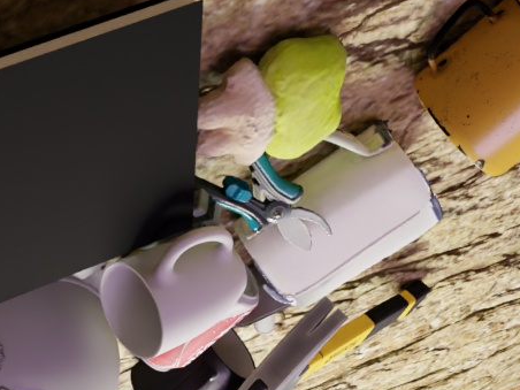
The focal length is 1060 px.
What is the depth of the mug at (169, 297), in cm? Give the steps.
Opposite edges: (113, 332), (246, 266)
Actual span ≈ 10.3 cm
Apparent span = √((246 − 113)² + (332 − 266)²) = 148 px
Distance from the camera = focal length × actual span / apparent span = 1060 × 10.3 / 148 = 73.8 cm
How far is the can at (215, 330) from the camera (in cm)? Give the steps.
Opposite edges: (158, 371), (256, 286)
Actual span ≈ 10.7 cm
Apparent span = √((256 − 158)² + (371 − 286)²) = 130 px
Distance from the camera = focal length × actual span / apparent span = 1060 × 10.7 / 130 = 87.2 cm
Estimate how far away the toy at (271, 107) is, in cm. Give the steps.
Opposite edges: (200, 99), (340, 99)
Actual span ≈ 9.2 cm
Apparent span = 340 − 200 = 140 px
Distance from the camera = focal length × actual span / apparent span = 1060 × 9.2 / 140 = 69.7 cm
